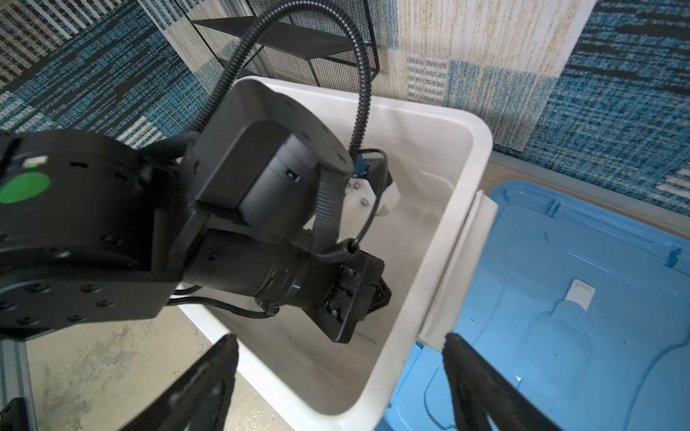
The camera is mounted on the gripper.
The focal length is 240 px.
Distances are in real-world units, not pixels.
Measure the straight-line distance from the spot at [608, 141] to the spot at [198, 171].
I'd say 42.7 centimetres.
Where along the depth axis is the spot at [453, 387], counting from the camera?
I'd estimate 8.8 centimetres.
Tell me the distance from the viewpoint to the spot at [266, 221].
12.2 centimetres.
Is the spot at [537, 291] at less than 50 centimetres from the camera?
yes
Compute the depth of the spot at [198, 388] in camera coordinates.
I'd say 7.0 centimetres.
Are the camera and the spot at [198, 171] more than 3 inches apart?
yes
